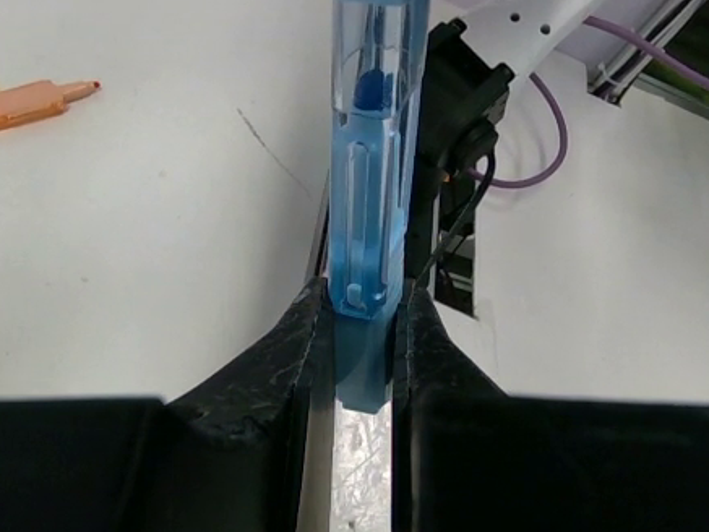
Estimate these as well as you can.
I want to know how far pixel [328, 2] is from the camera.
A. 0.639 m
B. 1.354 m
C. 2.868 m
A
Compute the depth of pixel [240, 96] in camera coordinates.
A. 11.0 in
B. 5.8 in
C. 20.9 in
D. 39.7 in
C
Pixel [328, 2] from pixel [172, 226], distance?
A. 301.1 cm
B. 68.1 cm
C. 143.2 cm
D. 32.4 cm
D
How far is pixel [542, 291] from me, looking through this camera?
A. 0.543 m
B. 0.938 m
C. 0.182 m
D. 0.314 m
A
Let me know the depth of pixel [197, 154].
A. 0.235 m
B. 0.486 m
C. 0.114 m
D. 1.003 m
B
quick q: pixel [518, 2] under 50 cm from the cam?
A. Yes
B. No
A
